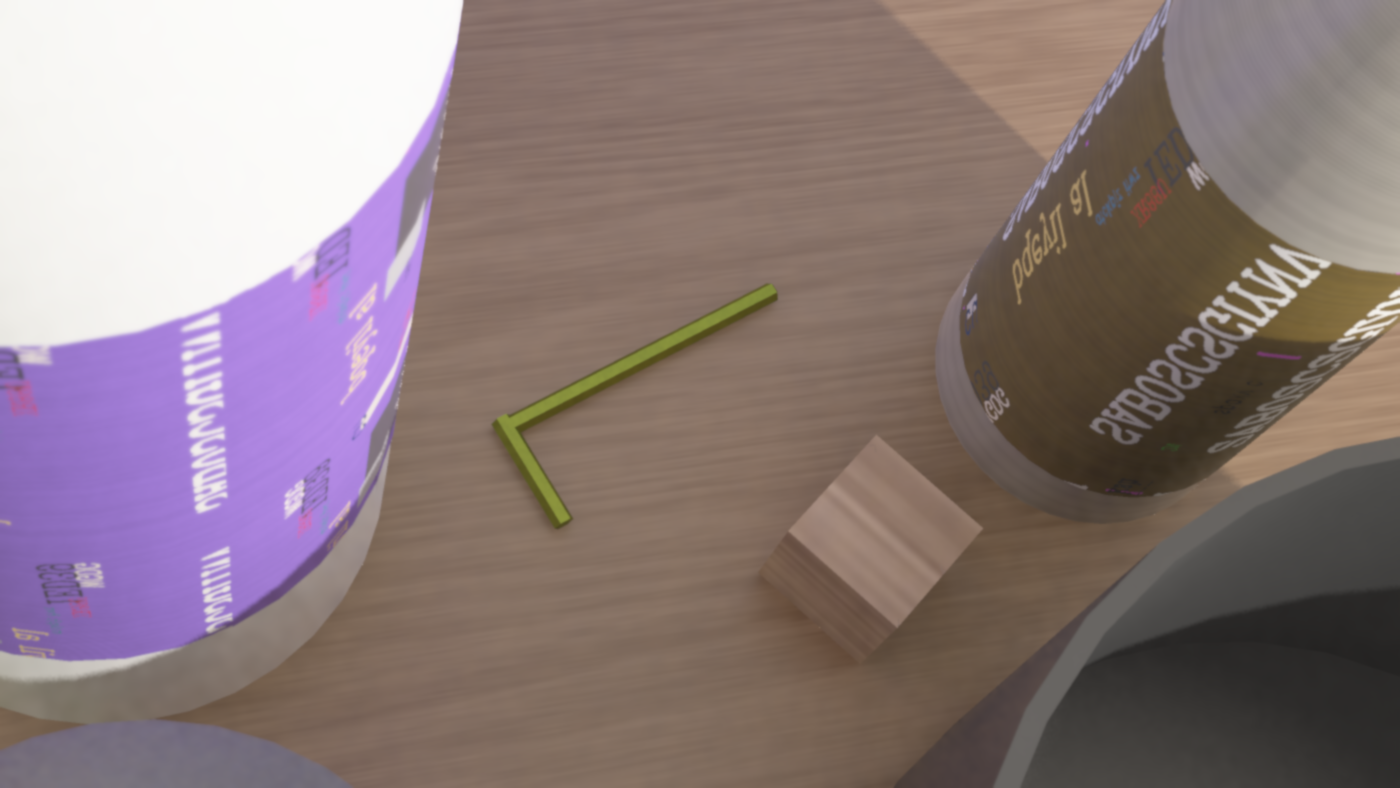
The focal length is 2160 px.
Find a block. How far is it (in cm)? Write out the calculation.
Location: (869, 549)
Endpoints: (808, 617), (929, 481)
Span in the image = sqrt((929 - 808)**2 + (617 - 481)**2) = 182 px
Real span ~ 3.2 cm
Distance from the camera = focal length * real span / span in the image = 2160 * 3.2 / 182 = 38.0 cm
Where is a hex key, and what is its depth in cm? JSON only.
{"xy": [603, 381], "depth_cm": 37.3}
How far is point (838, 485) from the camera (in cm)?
35.2
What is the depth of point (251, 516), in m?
0.268
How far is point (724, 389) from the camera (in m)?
0.380
